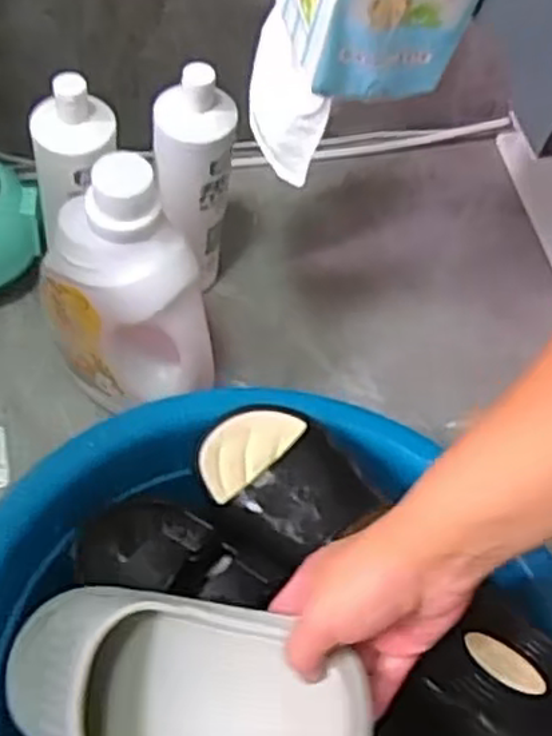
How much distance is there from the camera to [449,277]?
0.990m

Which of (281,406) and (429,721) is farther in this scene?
(281,406)

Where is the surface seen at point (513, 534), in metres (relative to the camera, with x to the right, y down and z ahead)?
(0.102, 0.073, 0.387)

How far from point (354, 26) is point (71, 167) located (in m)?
0.311

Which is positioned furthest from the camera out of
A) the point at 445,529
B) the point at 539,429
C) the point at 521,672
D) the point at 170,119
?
the point at 170,119

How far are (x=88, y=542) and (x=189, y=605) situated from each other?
145 mm

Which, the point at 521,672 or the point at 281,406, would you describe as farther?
the point at 281,406

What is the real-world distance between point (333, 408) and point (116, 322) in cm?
18.9

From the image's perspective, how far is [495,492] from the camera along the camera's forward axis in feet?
1.217

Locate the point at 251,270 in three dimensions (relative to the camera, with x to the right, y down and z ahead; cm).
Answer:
(-3.0, -11.0, 95.9)

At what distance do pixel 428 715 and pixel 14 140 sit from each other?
2.365 ft

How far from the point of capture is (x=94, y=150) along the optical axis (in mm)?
717

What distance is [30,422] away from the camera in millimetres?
841

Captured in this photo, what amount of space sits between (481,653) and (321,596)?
8.06 inches

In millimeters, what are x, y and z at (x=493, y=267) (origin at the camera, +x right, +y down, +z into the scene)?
(244, -115, 1004)

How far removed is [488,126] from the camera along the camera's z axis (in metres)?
1.081

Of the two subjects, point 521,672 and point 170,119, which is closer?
point 521,672

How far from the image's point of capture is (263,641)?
49.0 centimetres

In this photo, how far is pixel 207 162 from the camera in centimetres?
75.8

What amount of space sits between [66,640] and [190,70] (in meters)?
0.474

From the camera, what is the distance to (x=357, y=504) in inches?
24.04

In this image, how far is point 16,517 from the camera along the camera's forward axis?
1.998ft

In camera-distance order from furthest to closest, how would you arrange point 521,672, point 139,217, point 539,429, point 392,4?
point 139,217
point 521,672
point 392,4
point 539,429
